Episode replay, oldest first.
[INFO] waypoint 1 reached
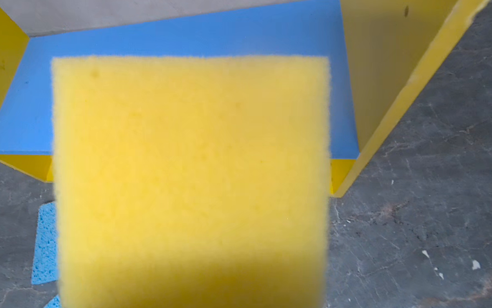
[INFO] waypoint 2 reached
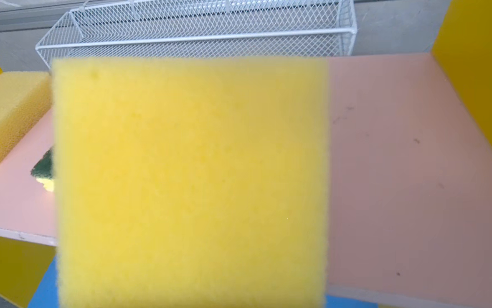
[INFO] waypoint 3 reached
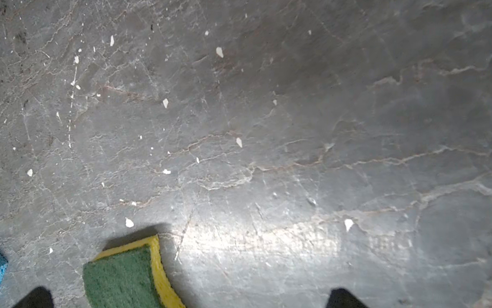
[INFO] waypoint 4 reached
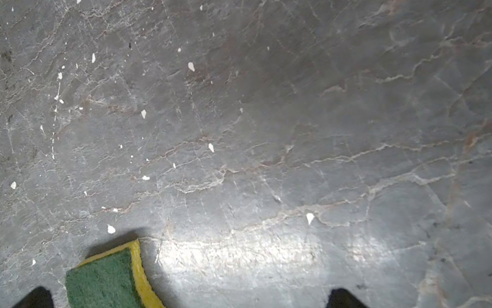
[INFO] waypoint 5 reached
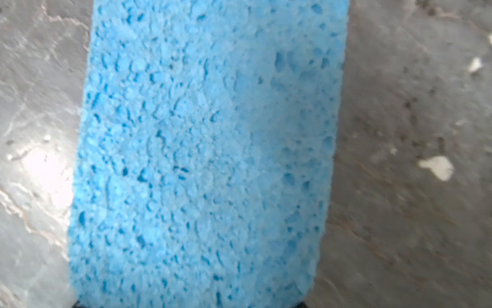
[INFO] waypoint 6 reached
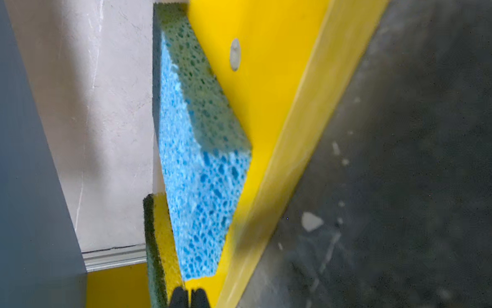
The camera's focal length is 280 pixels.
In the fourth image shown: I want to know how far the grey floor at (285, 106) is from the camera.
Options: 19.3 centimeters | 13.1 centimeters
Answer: 19.3 centimeters
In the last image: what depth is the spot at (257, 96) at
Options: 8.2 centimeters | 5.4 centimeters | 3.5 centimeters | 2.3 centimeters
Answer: 8.2 centimeters
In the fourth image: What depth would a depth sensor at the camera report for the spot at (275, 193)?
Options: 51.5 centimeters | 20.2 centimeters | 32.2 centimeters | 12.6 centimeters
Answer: 20.2 centimeters
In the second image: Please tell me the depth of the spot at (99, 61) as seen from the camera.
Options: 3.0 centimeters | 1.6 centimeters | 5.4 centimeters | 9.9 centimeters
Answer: 5.4 centimeters
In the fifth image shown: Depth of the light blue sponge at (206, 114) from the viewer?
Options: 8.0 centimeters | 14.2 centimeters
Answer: 8.0 centimeters
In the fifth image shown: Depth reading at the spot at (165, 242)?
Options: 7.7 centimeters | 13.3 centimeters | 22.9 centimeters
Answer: 7.7 centimeters
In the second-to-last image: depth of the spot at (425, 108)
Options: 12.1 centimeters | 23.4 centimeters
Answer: 12.1 centimeters
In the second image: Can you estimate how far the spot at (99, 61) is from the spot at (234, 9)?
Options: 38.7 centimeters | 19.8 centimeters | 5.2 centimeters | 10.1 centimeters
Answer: 38.7 centimeters
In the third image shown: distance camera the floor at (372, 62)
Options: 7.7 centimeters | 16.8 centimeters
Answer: 16.8 centimeters
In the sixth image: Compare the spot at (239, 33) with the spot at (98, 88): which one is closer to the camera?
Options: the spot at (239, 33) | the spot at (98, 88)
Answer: the spot at (239, 33)
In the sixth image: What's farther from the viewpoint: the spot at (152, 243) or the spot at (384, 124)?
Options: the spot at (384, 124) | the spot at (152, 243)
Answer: the spot at (152, 243)
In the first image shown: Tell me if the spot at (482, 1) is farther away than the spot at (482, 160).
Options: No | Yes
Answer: No
